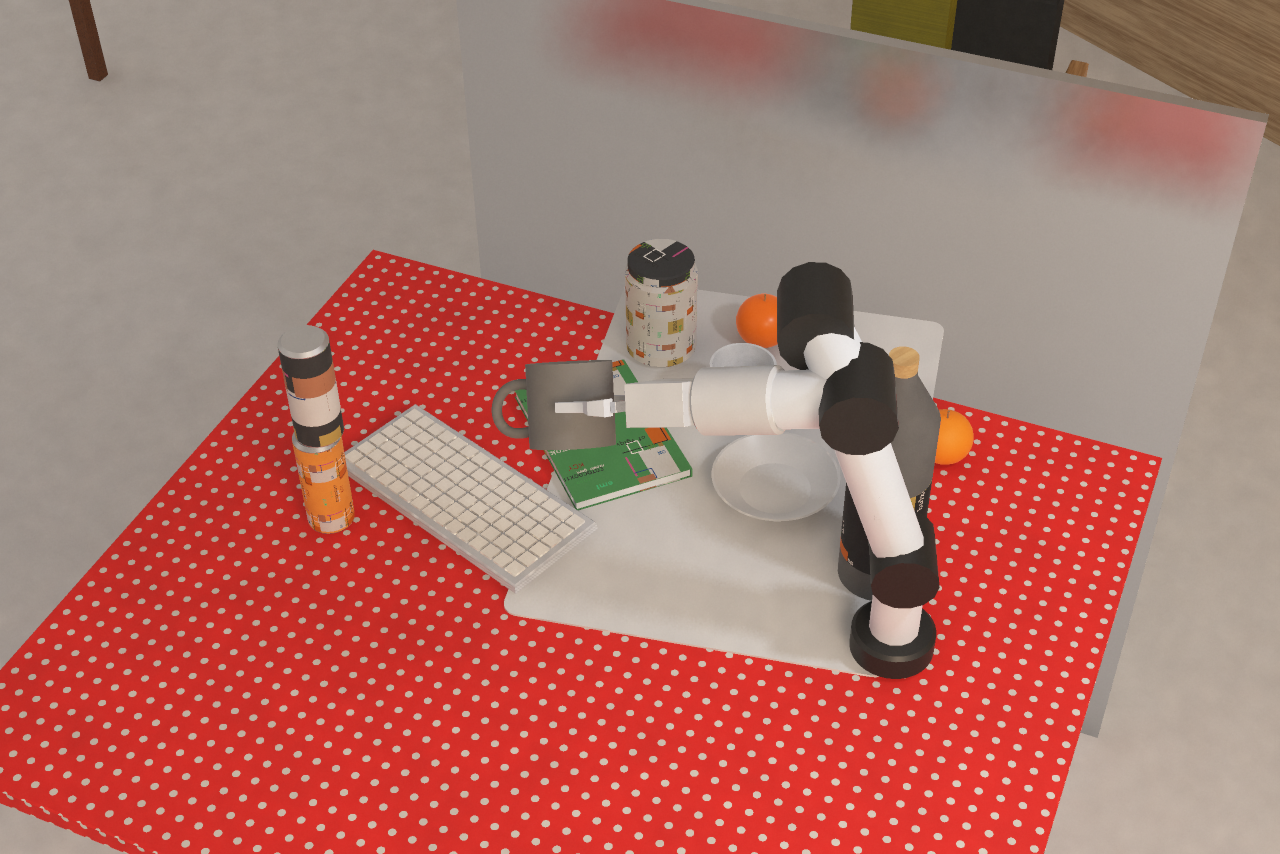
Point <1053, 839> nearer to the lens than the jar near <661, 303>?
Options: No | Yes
No
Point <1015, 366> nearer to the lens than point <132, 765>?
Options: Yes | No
No
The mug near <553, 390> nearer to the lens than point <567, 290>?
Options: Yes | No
Yes
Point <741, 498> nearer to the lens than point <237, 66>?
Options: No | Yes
Yes
